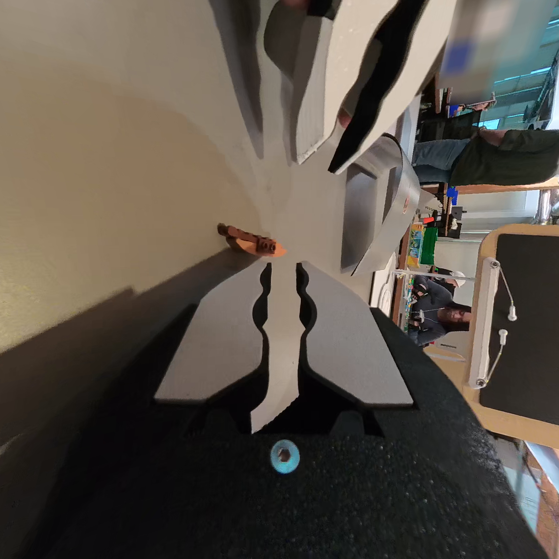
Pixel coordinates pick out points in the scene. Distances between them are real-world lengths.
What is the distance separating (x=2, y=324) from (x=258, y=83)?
0.15 meters

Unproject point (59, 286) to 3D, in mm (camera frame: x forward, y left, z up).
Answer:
(80, 68, -2)

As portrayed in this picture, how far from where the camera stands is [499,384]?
393 millimetres

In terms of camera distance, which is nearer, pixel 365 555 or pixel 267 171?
pixel 365 555

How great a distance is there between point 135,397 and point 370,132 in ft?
0.52

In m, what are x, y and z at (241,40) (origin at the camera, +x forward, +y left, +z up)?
(0.129, 0.019, 0.121)

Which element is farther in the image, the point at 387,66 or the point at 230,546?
the point at 387,66

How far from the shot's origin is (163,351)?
7.6 centimetres

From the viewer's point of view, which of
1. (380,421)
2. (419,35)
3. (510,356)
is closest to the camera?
(380,421)

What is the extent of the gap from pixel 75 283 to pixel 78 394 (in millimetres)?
38

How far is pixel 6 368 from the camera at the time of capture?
7.2cm

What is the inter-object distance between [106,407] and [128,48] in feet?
0.37

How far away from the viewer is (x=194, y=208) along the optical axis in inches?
4.62

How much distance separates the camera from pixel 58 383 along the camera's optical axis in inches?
3.25

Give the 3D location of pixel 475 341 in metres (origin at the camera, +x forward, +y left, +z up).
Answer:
(0.403, -0.321, -0.100)

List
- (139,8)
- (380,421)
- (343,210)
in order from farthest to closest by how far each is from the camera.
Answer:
(343,210), (139,8), (380,421)

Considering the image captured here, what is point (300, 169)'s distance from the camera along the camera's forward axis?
18.8cm

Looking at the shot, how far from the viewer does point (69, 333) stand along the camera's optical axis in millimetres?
83

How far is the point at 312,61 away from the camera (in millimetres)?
100

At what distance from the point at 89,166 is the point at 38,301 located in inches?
1.76

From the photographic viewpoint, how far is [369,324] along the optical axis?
0.09 metres

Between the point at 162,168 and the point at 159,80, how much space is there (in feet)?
0.10

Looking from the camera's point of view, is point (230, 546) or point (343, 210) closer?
point (230, 546)
